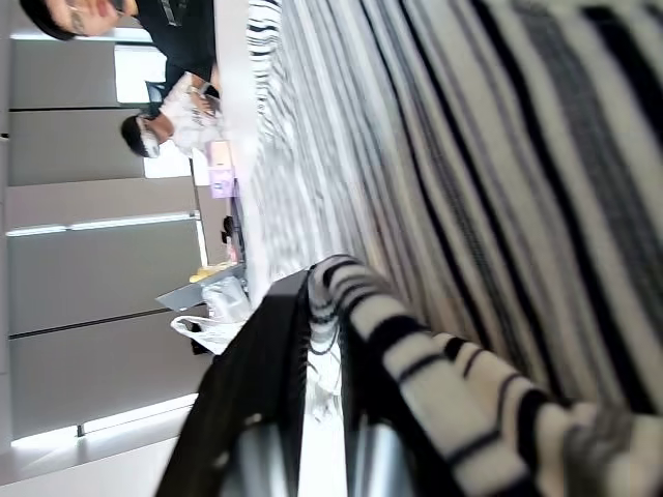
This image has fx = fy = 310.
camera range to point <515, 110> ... 69 millimeters
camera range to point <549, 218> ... 66 millimeters
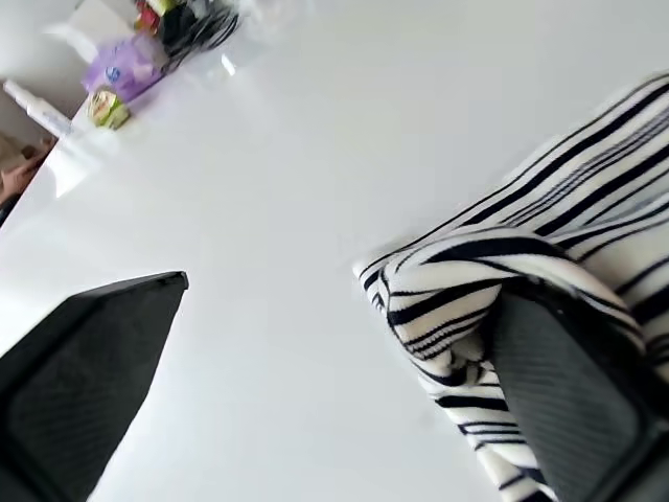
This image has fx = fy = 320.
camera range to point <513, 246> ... 70 millimeters
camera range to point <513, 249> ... 70 millimeters
